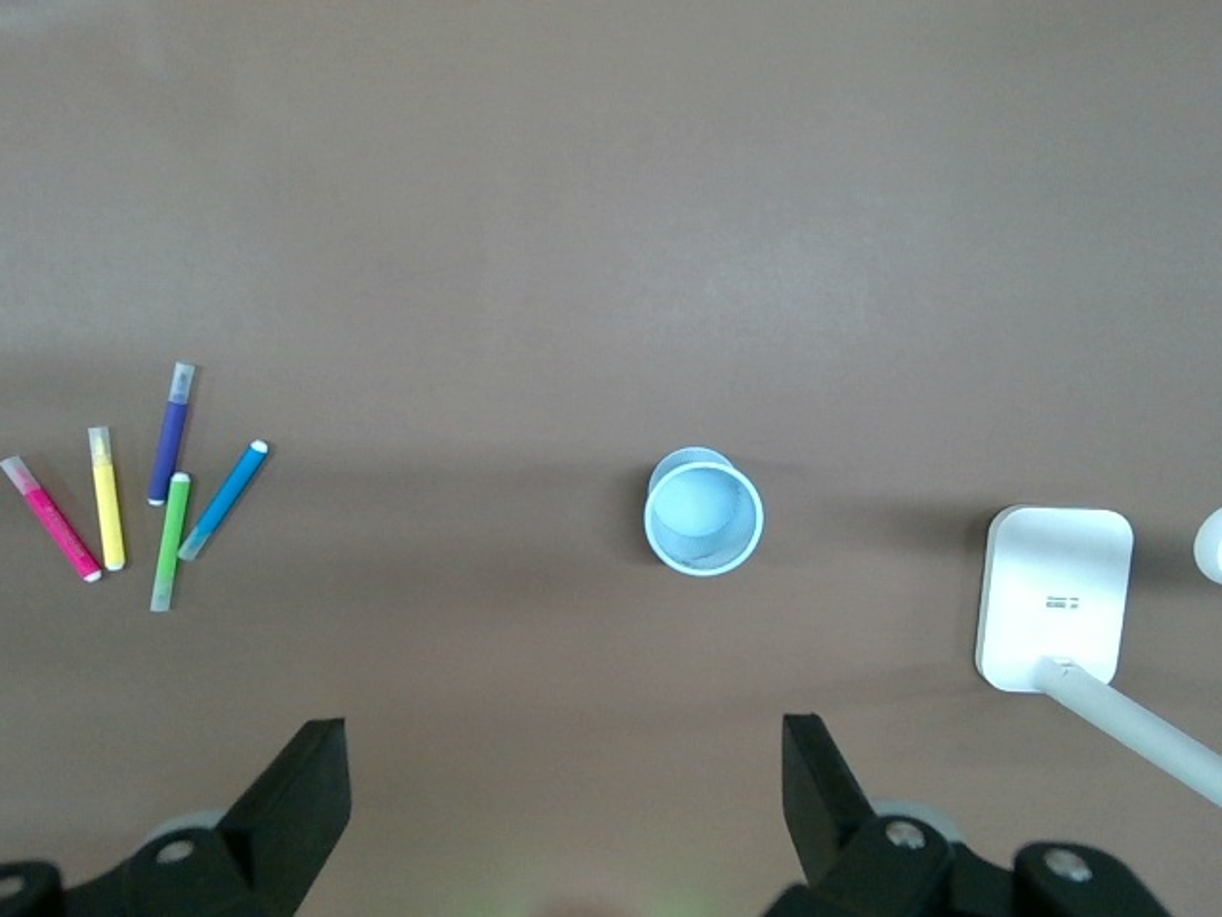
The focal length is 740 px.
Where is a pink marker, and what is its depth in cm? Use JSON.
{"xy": [52, 520], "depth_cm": 66.7}
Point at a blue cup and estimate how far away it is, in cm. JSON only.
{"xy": [703, 512], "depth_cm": 64.5}
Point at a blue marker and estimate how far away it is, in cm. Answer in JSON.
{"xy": [228, 501], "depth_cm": 66.2}
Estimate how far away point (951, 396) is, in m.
0.638
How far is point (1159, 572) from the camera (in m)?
0.650
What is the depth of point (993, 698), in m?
0.671
